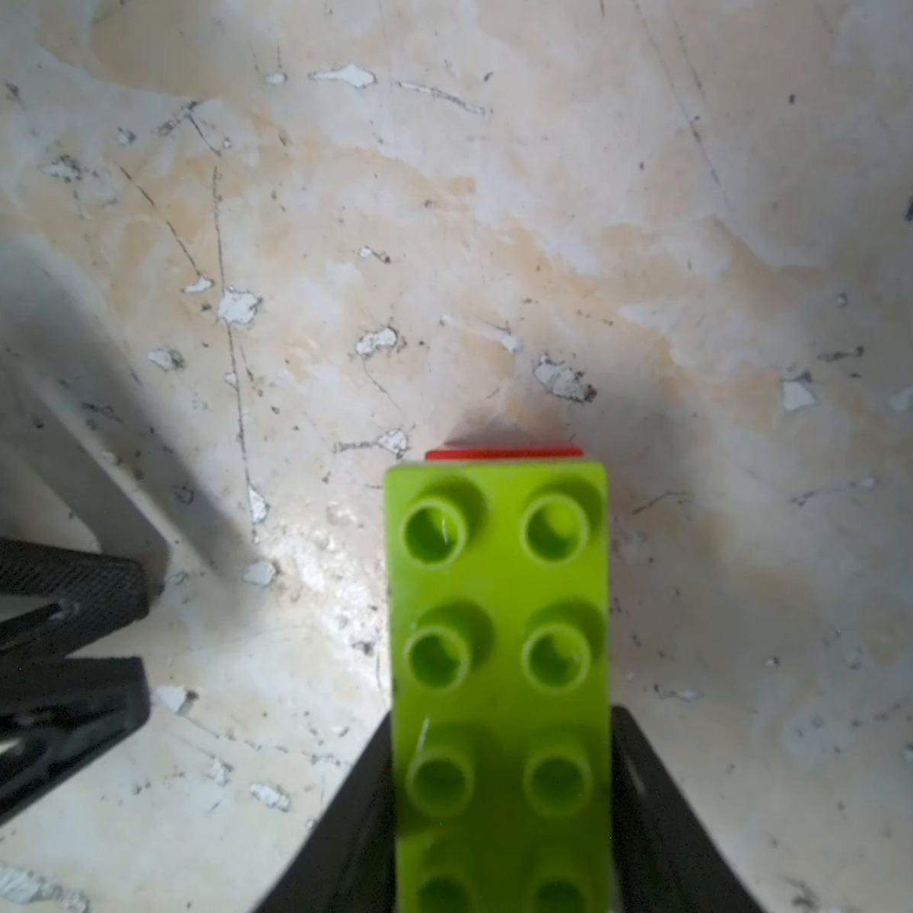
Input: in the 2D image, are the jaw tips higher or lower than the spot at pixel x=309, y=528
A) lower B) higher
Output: A
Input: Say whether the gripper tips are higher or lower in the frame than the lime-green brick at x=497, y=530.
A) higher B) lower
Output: B
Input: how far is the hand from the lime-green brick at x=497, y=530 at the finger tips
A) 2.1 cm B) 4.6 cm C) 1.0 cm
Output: B
